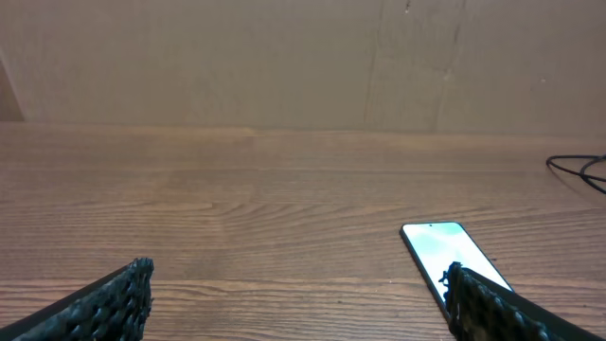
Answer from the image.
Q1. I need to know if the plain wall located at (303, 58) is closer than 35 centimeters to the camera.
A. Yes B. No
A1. B

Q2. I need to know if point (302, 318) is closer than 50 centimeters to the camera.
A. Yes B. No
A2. A

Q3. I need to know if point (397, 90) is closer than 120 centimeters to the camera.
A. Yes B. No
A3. A

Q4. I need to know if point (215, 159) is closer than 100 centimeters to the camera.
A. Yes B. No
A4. A

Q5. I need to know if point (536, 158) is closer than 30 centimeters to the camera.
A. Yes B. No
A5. B

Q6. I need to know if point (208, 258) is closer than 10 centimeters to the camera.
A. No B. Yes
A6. A

